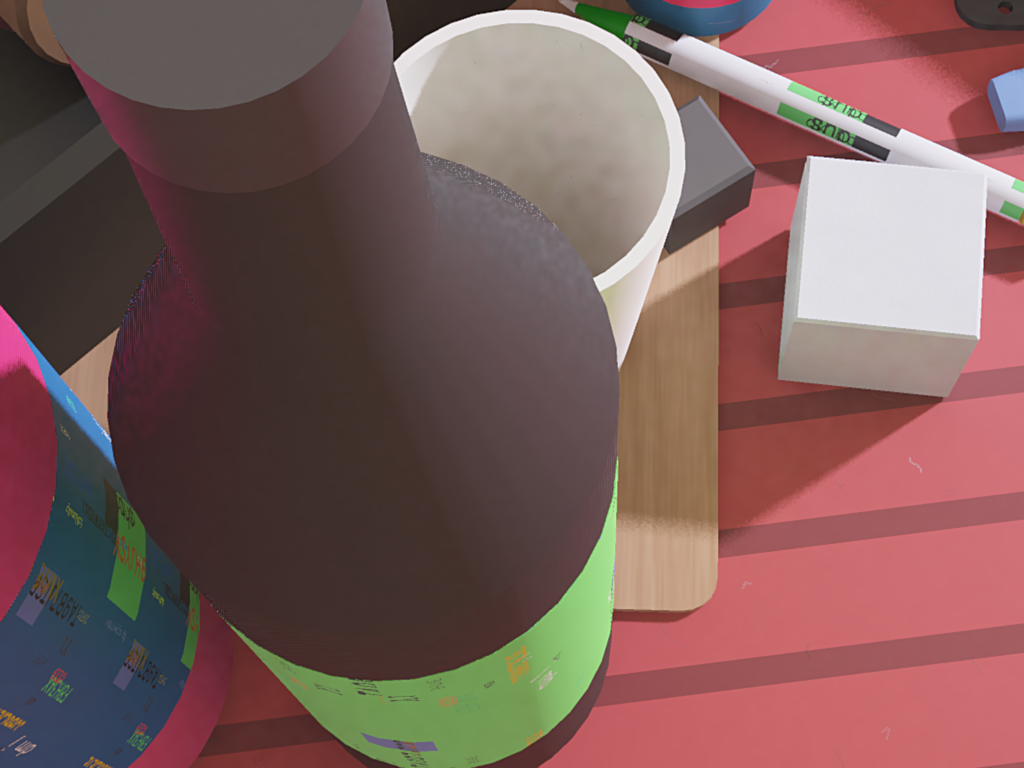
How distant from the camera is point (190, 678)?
1.349ft

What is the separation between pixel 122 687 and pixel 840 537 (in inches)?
7.18

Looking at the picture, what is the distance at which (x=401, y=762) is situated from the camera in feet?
1.28

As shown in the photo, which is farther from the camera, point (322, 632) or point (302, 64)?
point (322, 632)

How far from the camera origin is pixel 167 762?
42.4 centimetres

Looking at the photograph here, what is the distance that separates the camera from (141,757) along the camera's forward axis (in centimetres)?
40.5

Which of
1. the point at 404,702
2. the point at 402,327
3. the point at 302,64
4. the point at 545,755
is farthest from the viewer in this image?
the point at 545,755

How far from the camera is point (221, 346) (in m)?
0.22

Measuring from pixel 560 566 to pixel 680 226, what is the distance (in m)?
0.20

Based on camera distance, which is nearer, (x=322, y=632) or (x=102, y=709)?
(x=322, y=632)

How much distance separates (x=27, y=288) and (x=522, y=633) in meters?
0.19

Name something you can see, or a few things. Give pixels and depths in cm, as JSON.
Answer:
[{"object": "bottle", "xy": [357, 383], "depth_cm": 22.4}]

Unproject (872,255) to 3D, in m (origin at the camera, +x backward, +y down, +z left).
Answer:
(-0.434, -0.030, -0.084)

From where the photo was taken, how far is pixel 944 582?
0.45 metres

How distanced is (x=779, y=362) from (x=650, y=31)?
0.10 meters

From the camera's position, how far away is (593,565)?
30.9cm

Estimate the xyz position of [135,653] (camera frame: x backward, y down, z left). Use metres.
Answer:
(-0.366, 0.053, 0.074)

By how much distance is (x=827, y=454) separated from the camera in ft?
1.52
